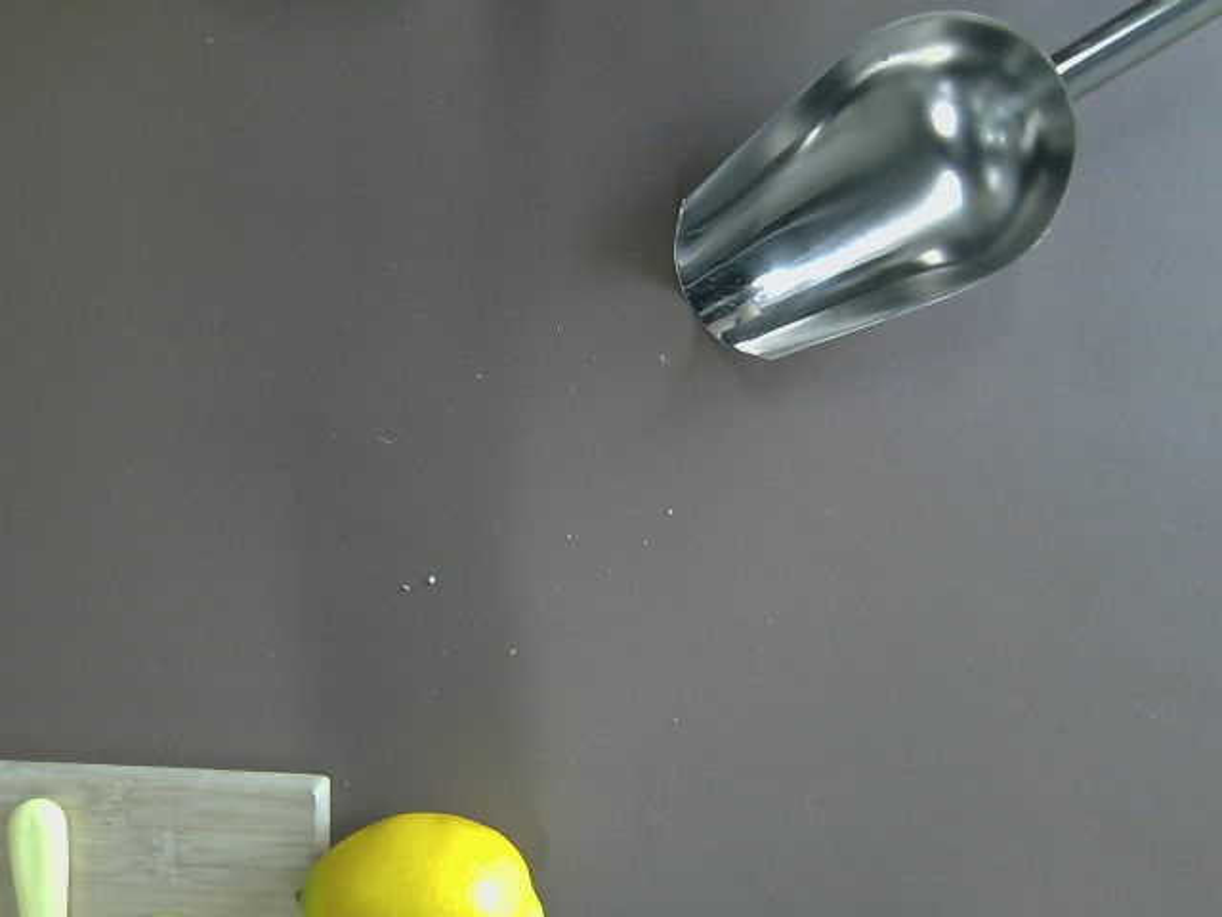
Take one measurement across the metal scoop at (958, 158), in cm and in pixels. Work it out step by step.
Real size ~ 9.5 cm
Edge pixels: (864, 44), (1030, 245)
Apparent size = sqrt((1030 - 864)**2 + (245 - 44)**2) = 261 px
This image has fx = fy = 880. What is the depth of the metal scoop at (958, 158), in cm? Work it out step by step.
Distance from the camera = focal length * real size / apparent size = 880 * 9.5 / 261 = 32.0 cm
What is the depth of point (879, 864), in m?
0.371
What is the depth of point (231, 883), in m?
0.363
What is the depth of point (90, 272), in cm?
35.9
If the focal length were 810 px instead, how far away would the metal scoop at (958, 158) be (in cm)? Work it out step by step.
Distance from the camera = focal length * real size / apparent size = 810 * 9.5 / 261 = 29.5 cm
